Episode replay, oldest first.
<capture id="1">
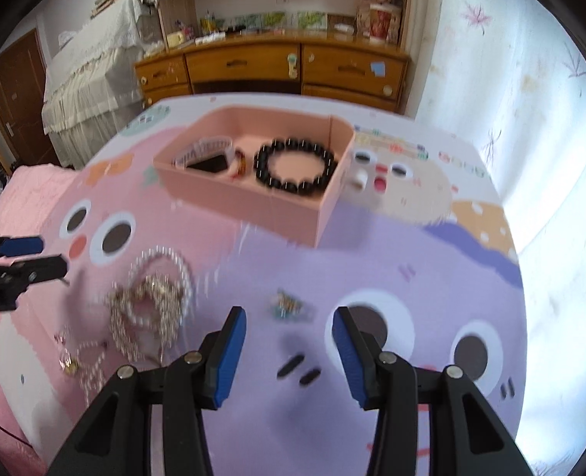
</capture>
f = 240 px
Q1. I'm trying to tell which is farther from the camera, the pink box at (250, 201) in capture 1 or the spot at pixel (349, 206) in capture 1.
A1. The spot at pixel (349, 206) in capture 1.

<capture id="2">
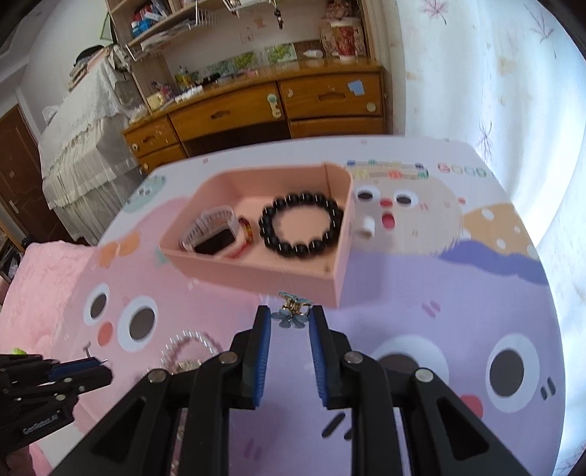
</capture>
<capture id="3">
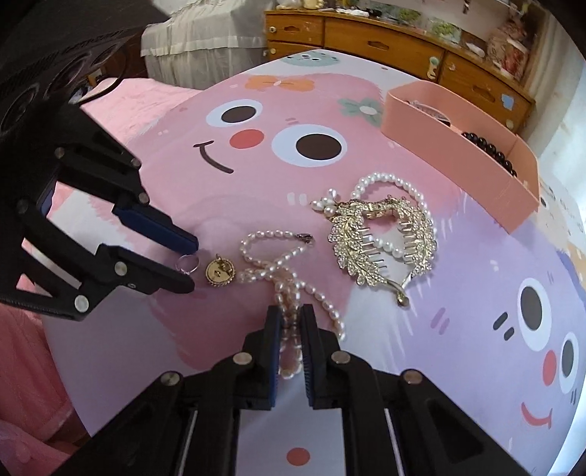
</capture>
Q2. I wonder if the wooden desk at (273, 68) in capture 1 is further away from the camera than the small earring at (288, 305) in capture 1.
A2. Yes.

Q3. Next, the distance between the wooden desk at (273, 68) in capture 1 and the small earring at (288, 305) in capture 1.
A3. About 838 millimeters.

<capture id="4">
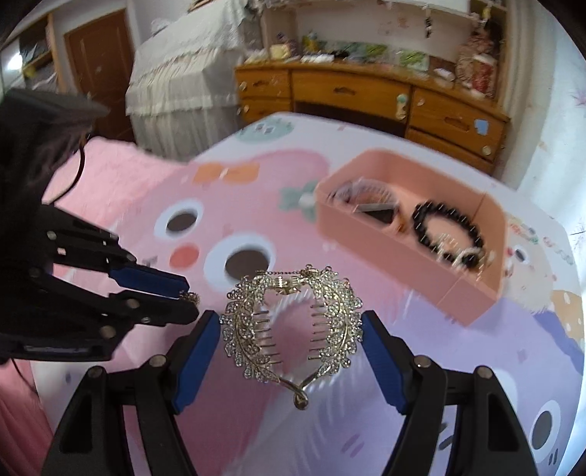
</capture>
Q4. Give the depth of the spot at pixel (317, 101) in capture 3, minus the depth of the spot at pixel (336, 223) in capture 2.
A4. 34 millimeters.

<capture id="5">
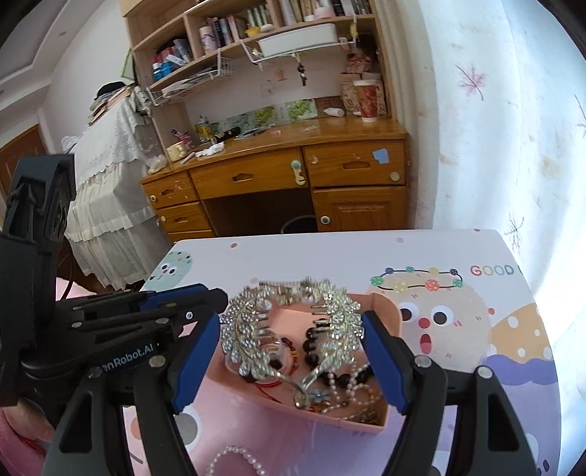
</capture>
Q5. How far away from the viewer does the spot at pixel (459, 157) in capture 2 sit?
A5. About 283 millimeters.

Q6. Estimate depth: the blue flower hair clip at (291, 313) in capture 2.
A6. About 126 millimeters.

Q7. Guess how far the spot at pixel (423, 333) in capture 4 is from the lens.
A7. About 153 millimeters.

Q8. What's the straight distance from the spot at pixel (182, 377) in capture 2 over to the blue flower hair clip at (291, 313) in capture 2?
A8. About 74 millimeters.

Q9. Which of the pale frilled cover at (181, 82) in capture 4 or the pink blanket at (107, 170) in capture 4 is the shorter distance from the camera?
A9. The pink blanket.

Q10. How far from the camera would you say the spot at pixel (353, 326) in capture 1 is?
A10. About 94 millimeters.

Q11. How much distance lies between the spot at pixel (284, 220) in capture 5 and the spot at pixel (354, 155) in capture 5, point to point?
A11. About 717 millimeters.

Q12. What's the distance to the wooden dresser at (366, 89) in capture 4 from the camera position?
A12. About 692 millimeters.

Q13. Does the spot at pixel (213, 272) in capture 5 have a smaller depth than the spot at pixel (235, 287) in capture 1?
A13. No.

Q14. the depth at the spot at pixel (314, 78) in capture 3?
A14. About 300 millimeters.

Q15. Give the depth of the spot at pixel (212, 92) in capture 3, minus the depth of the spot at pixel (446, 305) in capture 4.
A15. 133 millimeters.

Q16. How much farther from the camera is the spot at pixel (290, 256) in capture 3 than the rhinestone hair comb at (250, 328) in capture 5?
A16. 31 millimeters.

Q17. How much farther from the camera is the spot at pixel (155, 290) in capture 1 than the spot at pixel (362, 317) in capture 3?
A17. 28 millimeters.

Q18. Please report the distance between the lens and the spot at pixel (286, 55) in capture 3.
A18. About 906 millimeters.

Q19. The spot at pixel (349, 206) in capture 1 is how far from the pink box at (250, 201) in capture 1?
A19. About 94 millimeters.

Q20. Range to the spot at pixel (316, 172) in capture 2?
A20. About 241 millimeters.

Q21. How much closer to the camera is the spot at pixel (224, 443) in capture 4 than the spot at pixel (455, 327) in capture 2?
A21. 34 millimeters.

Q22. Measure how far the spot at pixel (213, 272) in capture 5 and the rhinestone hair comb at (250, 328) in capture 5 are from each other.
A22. About 292 millimeters.

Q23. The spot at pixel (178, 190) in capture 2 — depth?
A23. About 372 millimeters.

